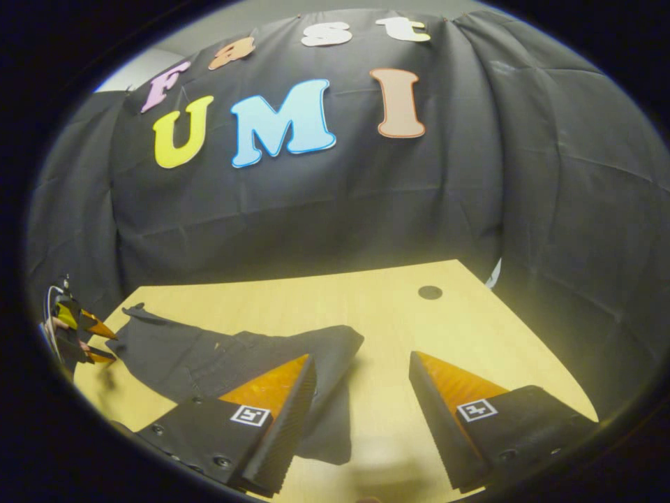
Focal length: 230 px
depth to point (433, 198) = 70.1 cm
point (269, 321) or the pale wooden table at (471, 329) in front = the pale wooden table at (471, 329)
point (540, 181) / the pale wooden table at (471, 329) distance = 53.7 cm
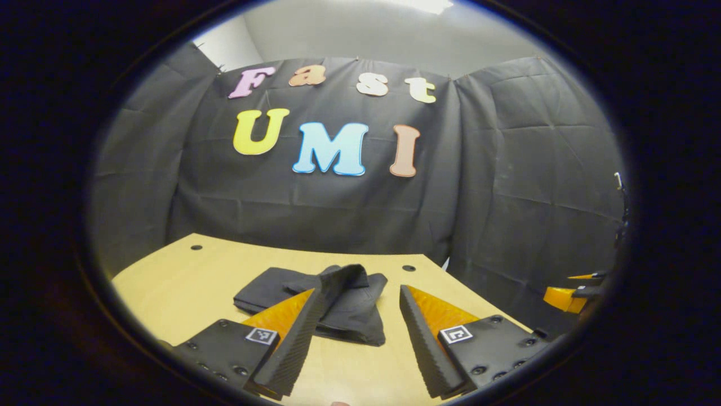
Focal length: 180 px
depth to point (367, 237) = 96.8 cm
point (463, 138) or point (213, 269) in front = point (213, 269)
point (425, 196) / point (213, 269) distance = 109.8 cm
